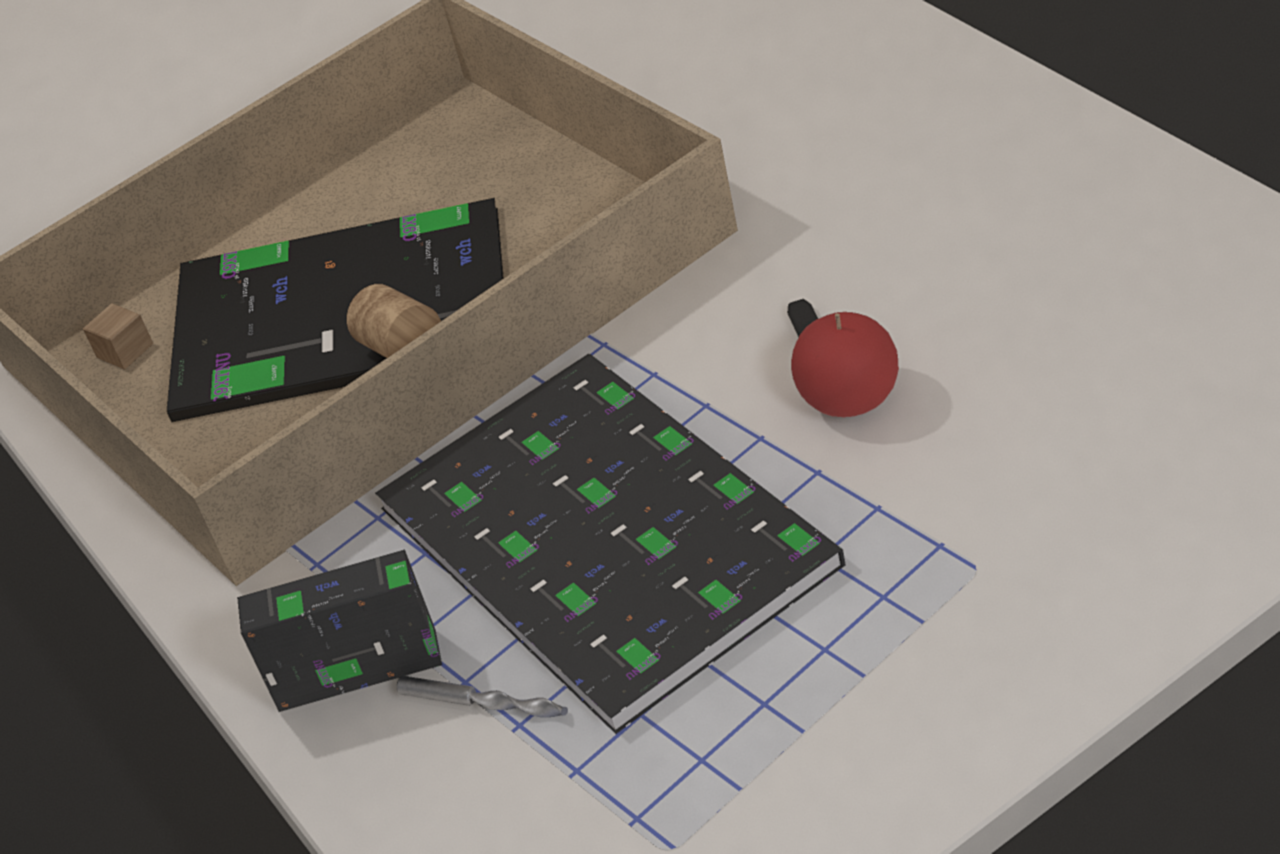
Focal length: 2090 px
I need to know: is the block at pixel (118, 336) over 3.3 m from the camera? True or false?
False.

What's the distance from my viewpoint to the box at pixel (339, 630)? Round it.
Approx. 1.1 m.

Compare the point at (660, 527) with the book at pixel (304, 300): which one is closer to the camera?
The point at (660, 527).

